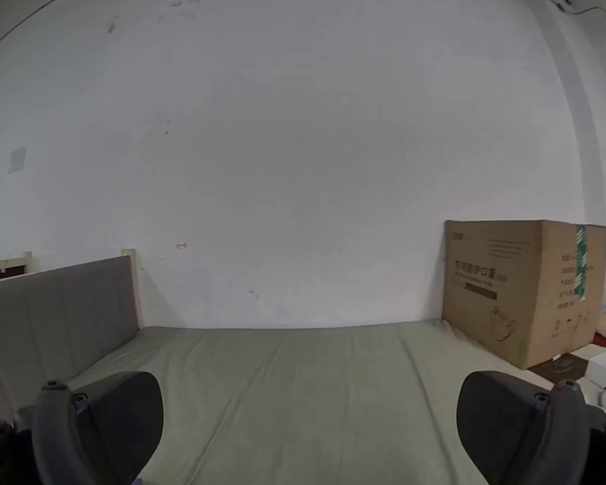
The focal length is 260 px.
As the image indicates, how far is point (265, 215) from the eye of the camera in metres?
1.147

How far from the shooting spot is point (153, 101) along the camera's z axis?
107.9 cm

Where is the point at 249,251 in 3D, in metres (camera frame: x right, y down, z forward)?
(-0.234, 0.040, 1.152)

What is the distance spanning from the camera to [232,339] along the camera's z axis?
1.032 metres

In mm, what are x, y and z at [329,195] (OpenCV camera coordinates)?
(115, -206, 1156)

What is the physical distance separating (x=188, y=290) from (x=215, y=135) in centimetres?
72.2

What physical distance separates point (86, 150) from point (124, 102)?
1.082ft

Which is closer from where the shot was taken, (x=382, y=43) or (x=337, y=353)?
(x=337, y=353)

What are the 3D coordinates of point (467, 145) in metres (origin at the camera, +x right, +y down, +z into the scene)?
(0.860, -0.518, 1.163)

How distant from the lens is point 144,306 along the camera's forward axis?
1135 millimetres

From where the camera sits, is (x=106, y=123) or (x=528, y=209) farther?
(x=528, y=209)

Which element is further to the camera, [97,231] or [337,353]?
[97,231]

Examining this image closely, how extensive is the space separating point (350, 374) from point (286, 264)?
564 millimetres

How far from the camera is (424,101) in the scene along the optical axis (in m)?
1.140

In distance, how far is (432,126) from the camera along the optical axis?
1.151 m

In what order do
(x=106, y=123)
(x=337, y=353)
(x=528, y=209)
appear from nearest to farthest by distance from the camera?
(x=337, y=353)
(x=106, y=123)
(x=528, y=209)

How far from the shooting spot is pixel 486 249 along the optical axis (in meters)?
0.873

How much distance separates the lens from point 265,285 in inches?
45.77

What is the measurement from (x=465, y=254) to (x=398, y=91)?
85.0 cm

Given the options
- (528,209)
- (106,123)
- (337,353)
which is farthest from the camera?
(528,209)

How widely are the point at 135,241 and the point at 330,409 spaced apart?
3.651 feet

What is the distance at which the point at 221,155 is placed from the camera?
3.675 feet

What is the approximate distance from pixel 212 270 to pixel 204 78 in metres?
0.941
